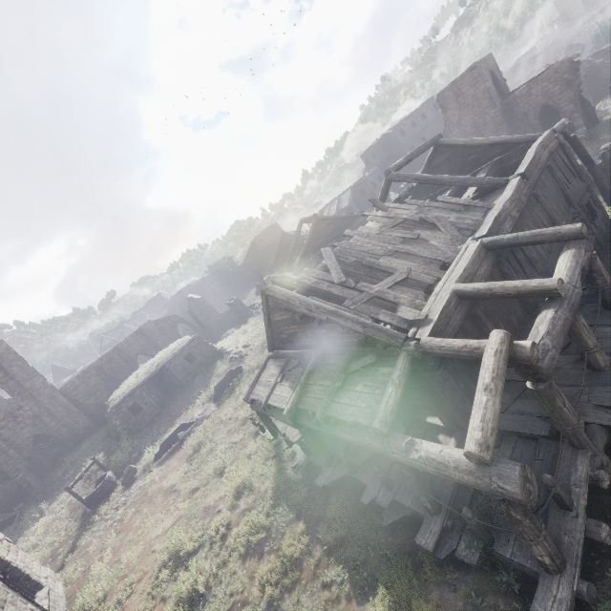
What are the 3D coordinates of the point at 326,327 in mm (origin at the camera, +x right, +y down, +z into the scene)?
(673, 736, 10016)

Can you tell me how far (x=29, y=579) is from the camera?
12430 mm

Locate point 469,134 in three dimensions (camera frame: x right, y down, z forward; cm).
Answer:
(1747, -1828, 3259)

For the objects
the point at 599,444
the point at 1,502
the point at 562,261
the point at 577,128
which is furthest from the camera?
the point at 577,128

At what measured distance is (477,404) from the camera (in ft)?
18.1

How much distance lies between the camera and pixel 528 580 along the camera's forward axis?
18.8 feet

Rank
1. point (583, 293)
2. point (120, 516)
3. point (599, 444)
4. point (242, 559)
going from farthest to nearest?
1. point (120, 516)
2. point (583, 293)
3. point (242, 559)
4. point (599, 444)

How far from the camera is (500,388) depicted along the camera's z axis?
18.4ft

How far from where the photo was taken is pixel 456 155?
17172mm

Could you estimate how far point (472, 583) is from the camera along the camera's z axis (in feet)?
20.4

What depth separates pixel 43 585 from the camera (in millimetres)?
12656

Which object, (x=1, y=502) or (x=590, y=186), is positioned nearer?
(x=590, y=186)

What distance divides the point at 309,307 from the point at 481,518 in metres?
6.71

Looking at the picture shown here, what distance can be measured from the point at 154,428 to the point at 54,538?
7334 millimetres

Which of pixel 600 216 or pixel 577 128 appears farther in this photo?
pixel 577 128

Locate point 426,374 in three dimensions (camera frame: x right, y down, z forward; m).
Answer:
(3.15, 1.81, 7.98)

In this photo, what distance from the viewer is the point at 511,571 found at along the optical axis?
5922 mm

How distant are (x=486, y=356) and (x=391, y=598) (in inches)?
215

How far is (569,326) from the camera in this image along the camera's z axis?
6.68m

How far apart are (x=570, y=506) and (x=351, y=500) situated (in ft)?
19.3

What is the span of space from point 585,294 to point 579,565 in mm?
10663

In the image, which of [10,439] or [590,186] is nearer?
[590,186]

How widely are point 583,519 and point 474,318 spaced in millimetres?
4794
